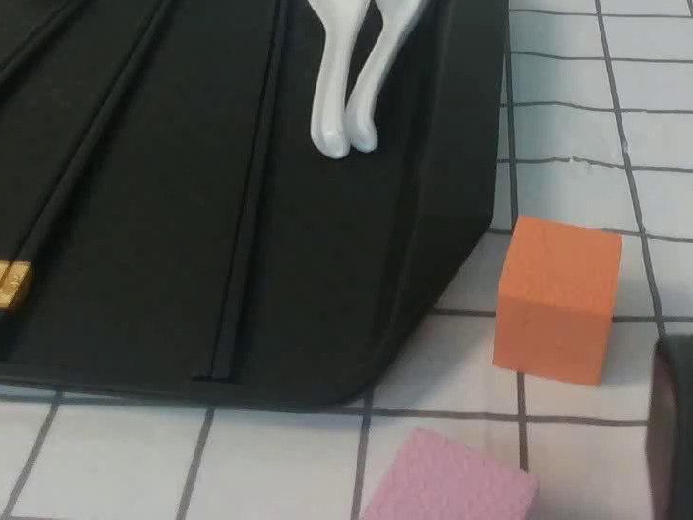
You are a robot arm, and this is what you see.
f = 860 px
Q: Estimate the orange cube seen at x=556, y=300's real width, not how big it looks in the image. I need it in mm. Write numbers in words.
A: thirty-seven millimetres
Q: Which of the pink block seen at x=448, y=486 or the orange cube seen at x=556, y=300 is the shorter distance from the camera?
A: the pink block
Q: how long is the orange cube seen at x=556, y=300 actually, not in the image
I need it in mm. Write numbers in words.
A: fifty-three millimetres
